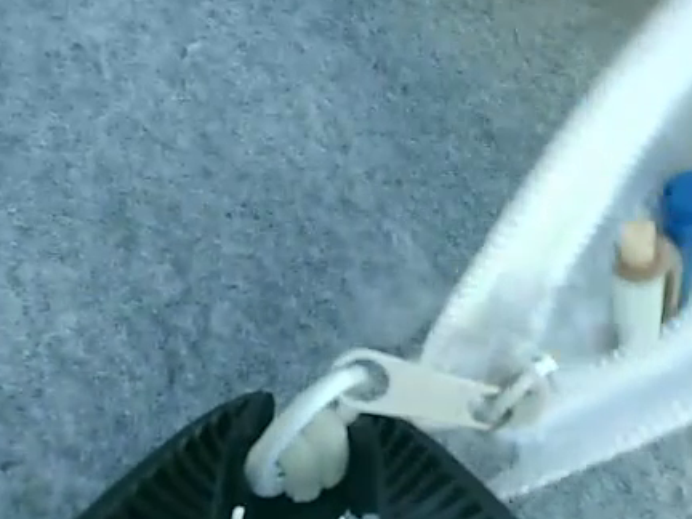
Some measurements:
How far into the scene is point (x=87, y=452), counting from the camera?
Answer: 18.8 centimeters
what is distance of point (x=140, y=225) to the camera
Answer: 23.2 centimeters
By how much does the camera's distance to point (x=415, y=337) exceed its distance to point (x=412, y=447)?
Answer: 13.8 centimeters
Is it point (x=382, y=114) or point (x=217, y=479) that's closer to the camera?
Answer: point (x=217, y=479)
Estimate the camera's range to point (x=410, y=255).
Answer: 26.7 centimeters
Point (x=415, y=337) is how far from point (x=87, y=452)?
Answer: 11.1 centimeters
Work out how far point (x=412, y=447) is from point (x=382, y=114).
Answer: 21.6 centimeters
